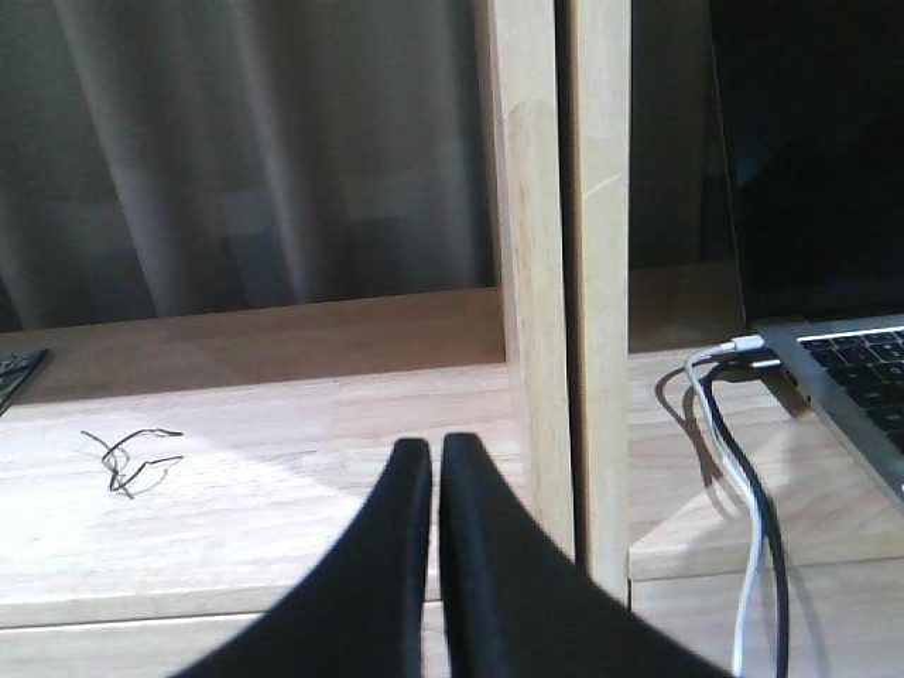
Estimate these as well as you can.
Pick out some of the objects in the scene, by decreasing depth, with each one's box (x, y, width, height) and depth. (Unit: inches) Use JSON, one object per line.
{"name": "gray curtain", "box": [0, 0, 493, 329], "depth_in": 23.9}
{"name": "black laptop", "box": [710, 0, 194, 506], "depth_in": 17.4}
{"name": "thin black wire", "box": [81, 428, 103, 71], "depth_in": 15.6}

